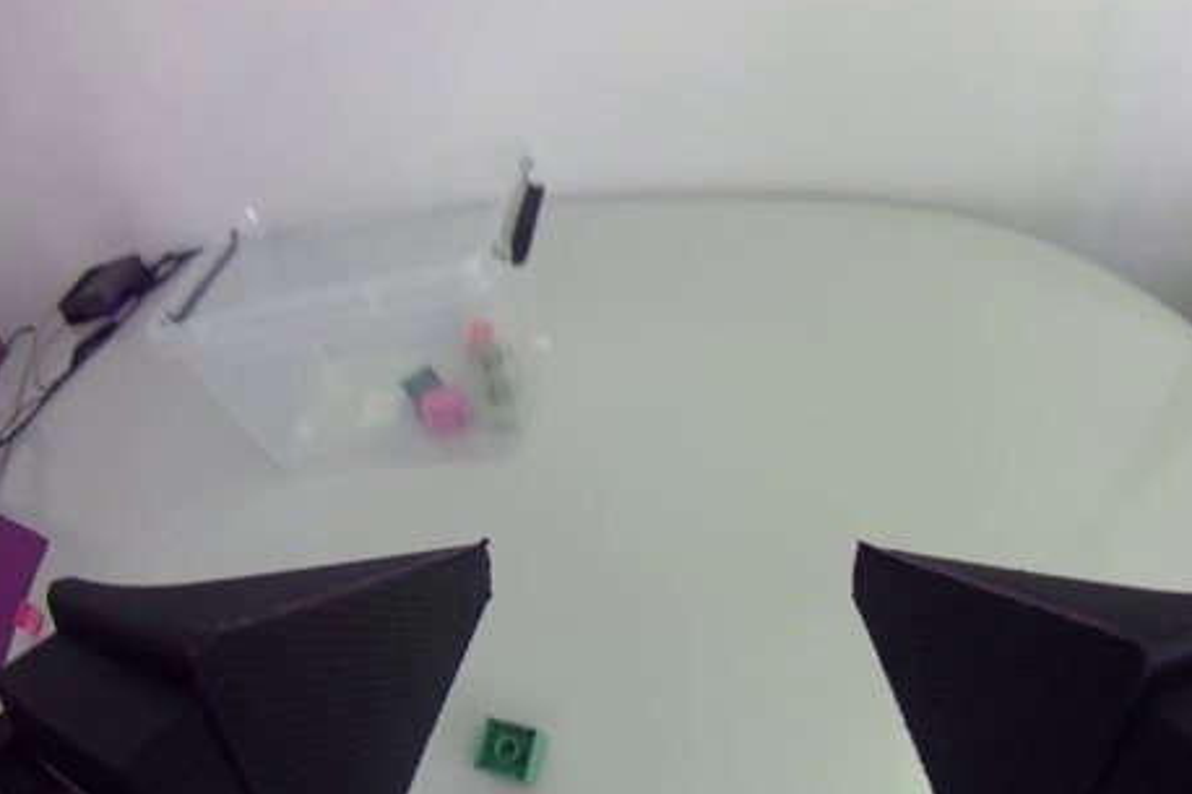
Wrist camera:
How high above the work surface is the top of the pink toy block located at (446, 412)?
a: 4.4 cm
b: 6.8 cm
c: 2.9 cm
b: 6.8 cm

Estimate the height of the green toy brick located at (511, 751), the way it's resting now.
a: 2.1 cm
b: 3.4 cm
a: 2.1 cm

